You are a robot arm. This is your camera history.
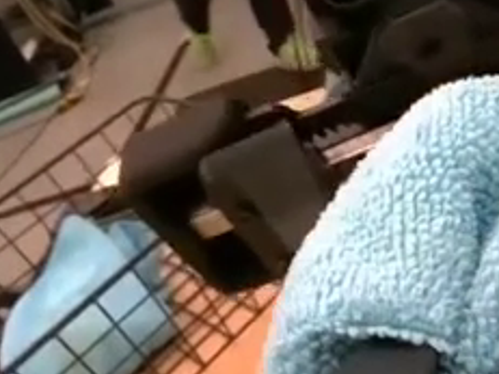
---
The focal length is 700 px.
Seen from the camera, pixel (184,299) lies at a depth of 614mm.
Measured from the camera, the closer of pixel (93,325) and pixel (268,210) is pixel (268,210).
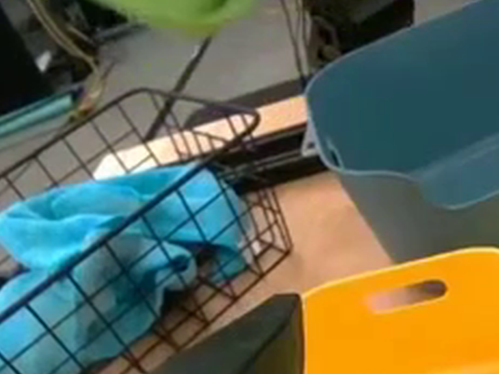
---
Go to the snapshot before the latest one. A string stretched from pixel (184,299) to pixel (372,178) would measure 532mm.
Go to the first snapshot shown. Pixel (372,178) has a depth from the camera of 96mm.
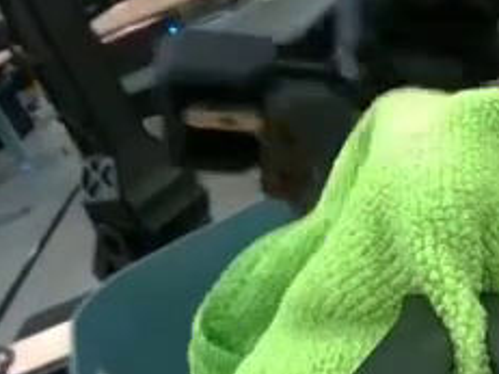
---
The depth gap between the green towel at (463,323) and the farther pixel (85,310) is 361mm.
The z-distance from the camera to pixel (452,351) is 82mm.
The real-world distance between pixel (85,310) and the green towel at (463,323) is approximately 386mm.
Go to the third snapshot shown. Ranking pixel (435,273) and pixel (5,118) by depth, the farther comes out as pixel (5,118).
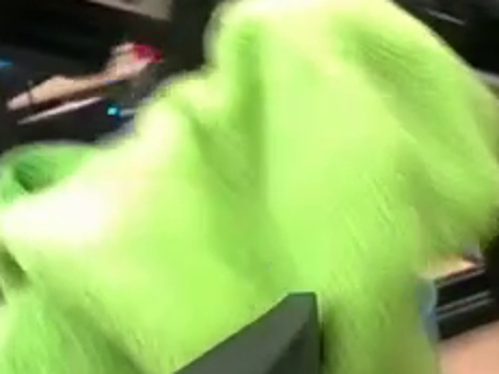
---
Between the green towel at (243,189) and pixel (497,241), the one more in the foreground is the green towel at (243,189).
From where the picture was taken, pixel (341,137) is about 120mm away.
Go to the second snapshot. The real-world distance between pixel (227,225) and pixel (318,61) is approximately 163mm.
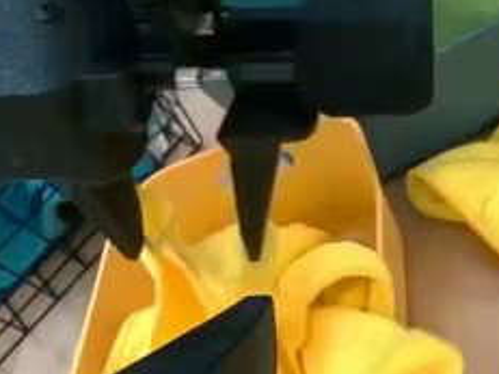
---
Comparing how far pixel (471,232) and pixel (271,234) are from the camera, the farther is pixel (471,232).
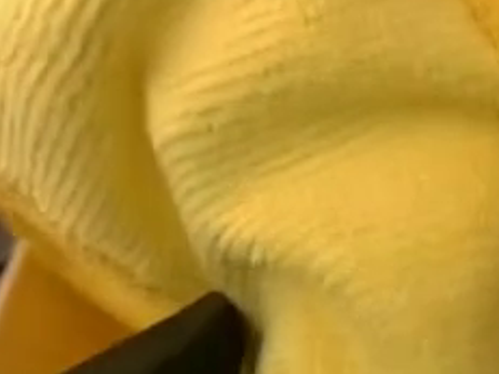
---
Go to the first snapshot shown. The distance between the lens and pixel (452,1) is 195mm.
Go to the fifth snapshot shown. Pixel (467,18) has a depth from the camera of 331mm.
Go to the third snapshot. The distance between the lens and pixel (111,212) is 539mm.
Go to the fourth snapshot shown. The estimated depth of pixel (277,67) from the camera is 127mm.
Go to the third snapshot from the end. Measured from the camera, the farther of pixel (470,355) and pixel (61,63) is pixel (470,355).
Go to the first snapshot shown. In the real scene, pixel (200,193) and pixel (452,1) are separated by 92mm, point to point.
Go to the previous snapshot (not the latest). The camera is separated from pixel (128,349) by 354mm.
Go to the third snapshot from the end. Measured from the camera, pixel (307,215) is 120mm away.
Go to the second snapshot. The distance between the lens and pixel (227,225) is 588mm.
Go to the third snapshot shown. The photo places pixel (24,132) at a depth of 5517mm.
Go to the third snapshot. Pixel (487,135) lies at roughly 110mm from the camera.
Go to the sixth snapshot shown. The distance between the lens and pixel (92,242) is 105mm.
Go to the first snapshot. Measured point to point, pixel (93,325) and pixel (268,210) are 366mm apart.
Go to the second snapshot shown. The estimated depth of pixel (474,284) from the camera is 364mm.
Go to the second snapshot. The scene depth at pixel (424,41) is 529mm.
